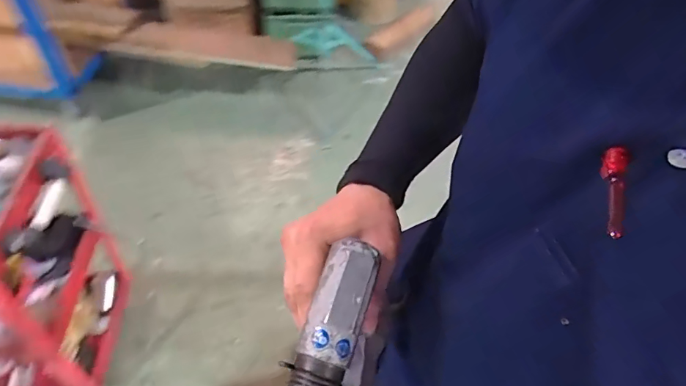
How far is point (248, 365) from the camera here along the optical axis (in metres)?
1.387

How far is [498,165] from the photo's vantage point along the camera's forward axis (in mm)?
272

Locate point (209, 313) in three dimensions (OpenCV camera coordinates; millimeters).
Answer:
(-420, 378, 1462)

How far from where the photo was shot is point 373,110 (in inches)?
84.49

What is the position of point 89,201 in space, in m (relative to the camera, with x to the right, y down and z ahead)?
(-0.613, 0.020, 1.124)

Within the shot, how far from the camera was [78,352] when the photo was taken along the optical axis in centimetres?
127.5

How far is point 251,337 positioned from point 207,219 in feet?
1.658

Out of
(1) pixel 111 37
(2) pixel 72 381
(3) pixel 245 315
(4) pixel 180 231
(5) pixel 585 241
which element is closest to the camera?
(5) pixel 585 241

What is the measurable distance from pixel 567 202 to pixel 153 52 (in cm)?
207.3

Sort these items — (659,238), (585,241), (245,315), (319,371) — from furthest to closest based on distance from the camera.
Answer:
(245,315)
(319,371)
(585,241)
(659,238)

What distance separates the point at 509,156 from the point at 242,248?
4.775ft

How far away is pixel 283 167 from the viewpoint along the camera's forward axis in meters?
1.896

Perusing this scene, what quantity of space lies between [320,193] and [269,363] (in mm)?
635

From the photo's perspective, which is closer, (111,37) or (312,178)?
(312,178)

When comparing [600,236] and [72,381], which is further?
[72,381]

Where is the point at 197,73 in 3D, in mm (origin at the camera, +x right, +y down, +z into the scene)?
(-637, -524, 2038)

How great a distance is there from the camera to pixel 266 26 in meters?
2.140

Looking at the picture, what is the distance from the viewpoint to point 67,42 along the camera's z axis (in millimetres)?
1923

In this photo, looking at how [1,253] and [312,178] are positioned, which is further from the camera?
[312,178]

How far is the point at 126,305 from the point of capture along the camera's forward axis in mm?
1409

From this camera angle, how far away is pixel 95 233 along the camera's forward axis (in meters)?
1.158

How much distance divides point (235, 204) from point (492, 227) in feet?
5.126

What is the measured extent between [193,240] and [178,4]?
118.9 cm
